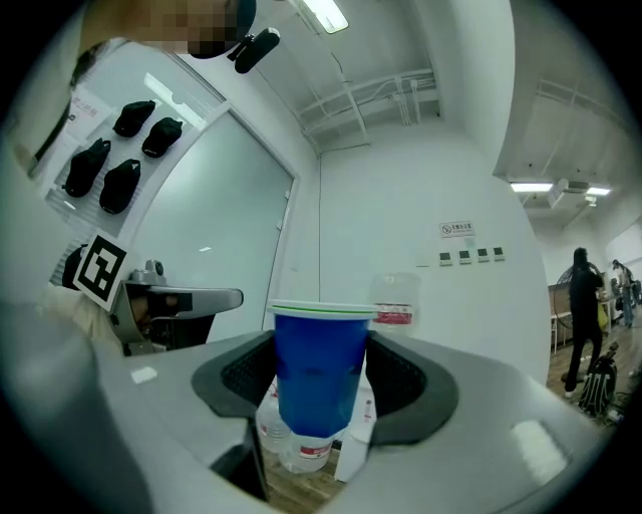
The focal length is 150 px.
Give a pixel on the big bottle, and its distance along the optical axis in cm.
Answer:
(394, 298), 73.0 cm

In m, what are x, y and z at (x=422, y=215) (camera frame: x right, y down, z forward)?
(0.798, -0.322, 1.048)

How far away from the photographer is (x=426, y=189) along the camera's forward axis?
1.095 metres

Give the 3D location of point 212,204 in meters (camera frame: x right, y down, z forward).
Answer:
(-0.685, -0.324, 0.802)

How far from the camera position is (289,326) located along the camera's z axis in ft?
0.276

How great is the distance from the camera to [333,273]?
122.8cm

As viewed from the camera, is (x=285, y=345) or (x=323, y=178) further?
(x=323, y=178)

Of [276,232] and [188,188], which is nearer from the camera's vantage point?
[188,188]

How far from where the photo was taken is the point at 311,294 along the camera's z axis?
125.0 cm

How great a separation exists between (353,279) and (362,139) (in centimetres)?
187.1

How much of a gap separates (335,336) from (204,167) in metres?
1.177

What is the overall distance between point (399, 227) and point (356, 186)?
0.650 m

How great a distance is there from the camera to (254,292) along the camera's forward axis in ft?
3.337

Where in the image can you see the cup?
(321,362)

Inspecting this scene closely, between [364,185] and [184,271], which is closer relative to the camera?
[184,271]

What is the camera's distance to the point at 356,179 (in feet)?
4.860

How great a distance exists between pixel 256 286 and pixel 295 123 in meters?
1.971

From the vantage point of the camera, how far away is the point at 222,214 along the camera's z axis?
2.819ft

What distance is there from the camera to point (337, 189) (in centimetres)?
155.2
